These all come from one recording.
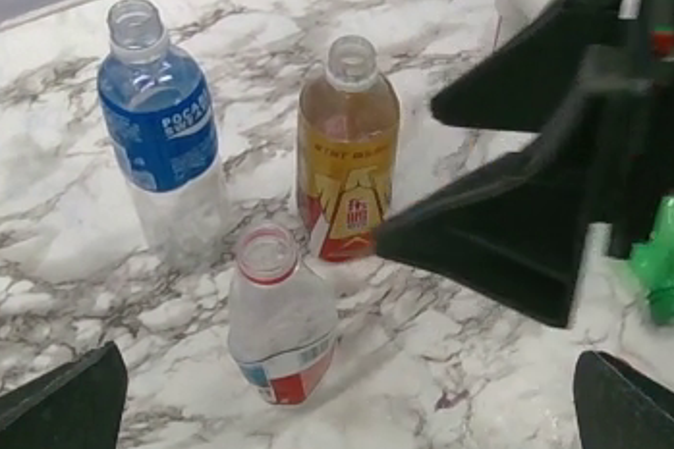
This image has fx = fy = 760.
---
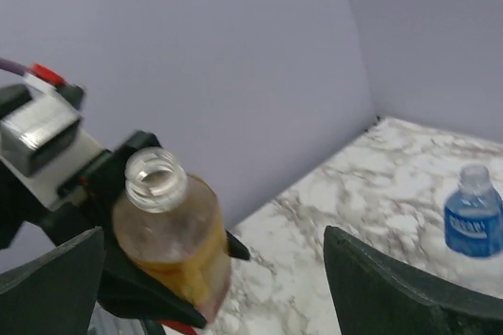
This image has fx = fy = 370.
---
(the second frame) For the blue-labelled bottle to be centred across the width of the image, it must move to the left.
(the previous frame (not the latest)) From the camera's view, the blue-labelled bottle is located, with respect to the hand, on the left.
